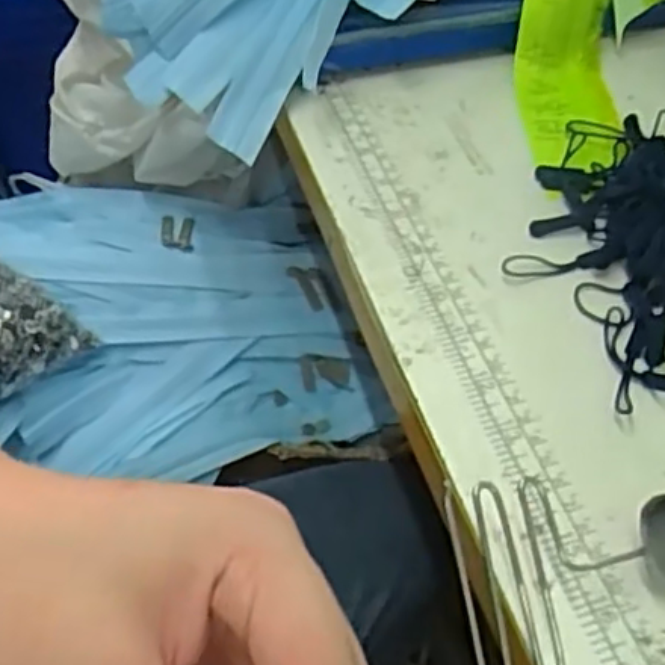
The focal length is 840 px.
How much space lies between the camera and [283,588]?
20.4cm

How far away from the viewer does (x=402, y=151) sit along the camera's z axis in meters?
0.465

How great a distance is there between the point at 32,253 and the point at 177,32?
0.890ft

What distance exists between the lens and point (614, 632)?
31.6cm

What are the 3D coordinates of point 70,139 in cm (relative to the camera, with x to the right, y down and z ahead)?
(-21.0, -15.5, 65.7)

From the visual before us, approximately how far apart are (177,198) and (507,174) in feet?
1.144

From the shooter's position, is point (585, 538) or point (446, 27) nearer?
point (585, 538)

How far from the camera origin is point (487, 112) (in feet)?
1.587

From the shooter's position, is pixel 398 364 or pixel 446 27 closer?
pixel 398 364

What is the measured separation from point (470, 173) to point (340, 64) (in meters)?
0.109

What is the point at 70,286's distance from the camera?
65.6cm

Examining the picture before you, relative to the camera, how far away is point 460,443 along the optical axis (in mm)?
362

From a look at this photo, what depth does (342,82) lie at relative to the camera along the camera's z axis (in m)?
0.499

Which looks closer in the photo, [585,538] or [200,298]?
[585,538]

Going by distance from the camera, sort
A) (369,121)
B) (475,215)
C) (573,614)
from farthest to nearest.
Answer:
(369,121)
(475,215)
(573,614)

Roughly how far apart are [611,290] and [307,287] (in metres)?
0.317

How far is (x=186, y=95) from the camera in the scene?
468 mm

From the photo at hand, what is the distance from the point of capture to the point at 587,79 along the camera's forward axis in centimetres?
49.3

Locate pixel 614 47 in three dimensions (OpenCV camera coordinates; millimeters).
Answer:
(173, -176, 511)

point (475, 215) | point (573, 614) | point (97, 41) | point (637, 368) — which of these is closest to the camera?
point (573, 614)

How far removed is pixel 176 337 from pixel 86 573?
47.2 centimetres

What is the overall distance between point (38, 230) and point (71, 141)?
84 mm

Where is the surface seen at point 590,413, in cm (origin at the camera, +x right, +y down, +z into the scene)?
(10.9, 3.4, 36.3)
